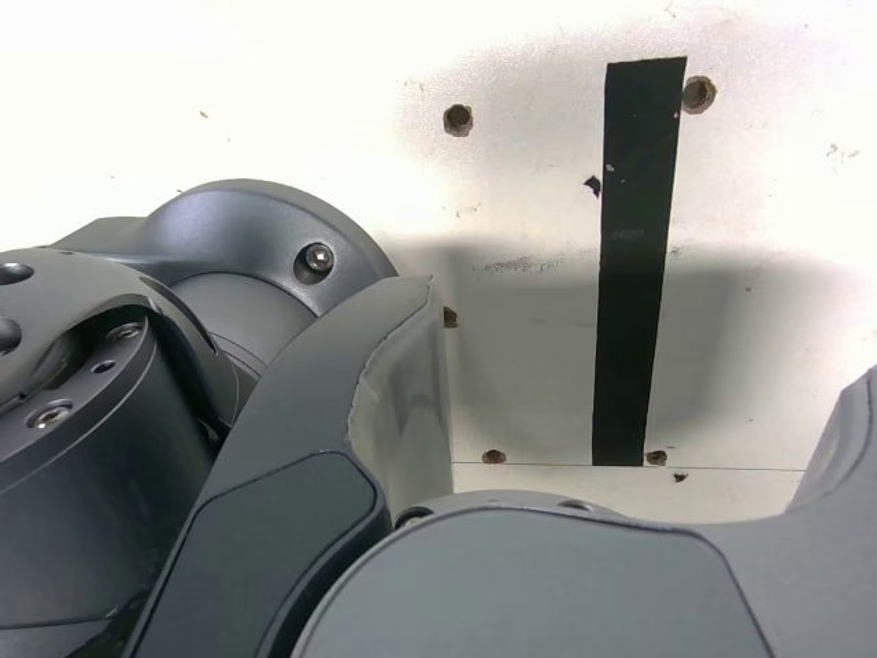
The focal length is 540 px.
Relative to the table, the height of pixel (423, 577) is 128 mm.
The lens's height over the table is 159 mm.
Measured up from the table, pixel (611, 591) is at 129 mm.
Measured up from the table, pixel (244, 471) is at 113 mm.
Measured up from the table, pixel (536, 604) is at 130 mm.
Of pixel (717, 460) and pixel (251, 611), pixel (251, 611) is higher.
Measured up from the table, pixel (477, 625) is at 133 mm.
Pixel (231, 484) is 115 mm above the table.
